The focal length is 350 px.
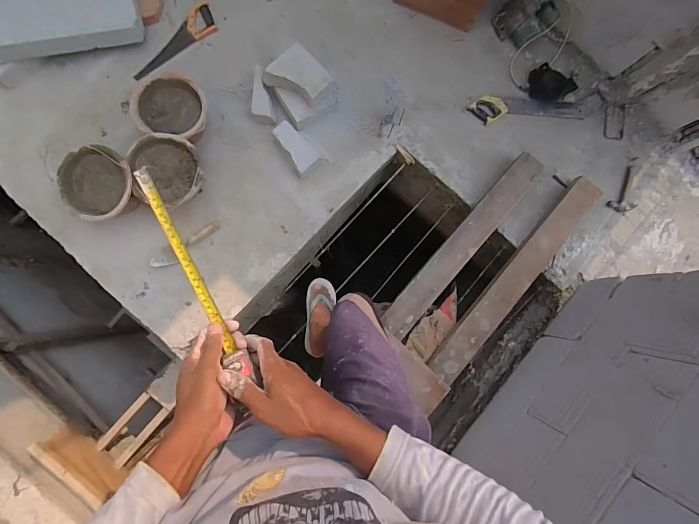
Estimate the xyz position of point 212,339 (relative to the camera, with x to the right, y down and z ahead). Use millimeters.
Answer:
(-171, 97, 437)

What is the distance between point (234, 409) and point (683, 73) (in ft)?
6.260

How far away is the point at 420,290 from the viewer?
1363 millimetres

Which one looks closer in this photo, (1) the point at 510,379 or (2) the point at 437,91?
(1) the point at 510,379

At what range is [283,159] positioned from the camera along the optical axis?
1395 mm

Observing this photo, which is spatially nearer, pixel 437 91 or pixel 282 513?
pixel 282 513

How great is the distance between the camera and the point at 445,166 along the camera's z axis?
1478mm

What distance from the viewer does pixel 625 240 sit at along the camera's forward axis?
150.8 centimetres

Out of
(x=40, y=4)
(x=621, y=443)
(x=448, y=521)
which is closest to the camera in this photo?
(x=448, y=521)

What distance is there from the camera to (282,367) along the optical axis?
41.3cm

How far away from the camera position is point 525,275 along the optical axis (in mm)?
1377

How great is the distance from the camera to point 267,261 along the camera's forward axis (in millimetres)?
1376

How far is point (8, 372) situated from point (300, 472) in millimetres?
1974

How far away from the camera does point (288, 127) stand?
1.356m

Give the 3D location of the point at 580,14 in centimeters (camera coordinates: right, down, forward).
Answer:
(92.4, -99.1, 140.4)

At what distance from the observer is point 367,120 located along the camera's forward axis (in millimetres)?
1416

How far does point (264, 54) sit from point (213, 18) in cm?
24.3

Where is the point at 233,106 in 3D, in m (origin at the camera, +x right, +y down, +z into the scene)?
(-0.476, -0.637, 1.433)

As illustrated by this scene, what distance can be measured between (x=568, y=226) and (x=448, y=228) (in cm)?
47.4

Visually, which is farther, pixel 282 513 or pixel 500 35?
pixel 500 35

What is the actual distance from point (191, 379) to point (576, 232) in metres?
1.569

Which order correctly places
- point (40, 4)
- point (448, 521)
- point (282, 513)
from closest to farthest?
point (282, 513)
point (448, 521)
point (40, 4)

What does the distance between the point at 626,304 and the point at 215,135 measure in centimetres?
156.5
